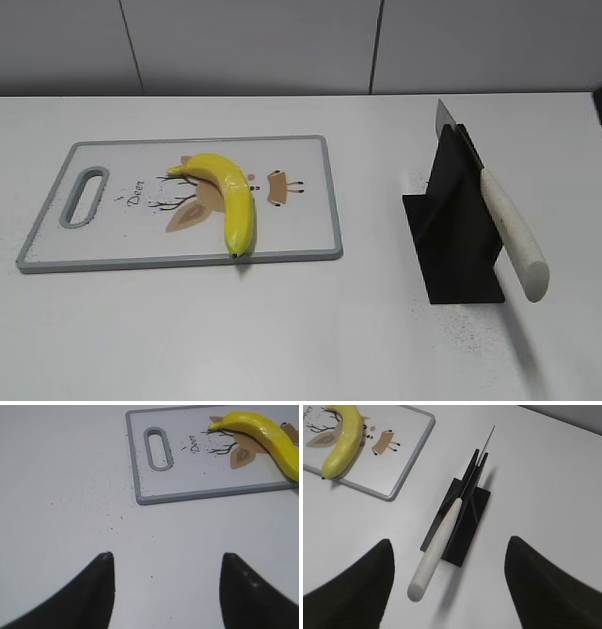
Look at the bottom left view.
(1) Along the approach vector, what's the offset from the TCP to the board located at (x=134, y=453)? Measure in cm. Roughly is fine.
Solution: 38 cm
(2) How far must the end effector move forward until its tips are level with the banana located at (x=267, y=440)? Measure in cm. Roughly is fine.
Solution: 38 cm
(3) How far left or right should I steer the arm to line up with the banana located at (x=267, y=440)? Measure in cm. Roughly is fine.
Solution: 17 cm right
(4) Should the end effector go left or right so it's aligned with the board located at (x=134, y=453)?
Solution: left
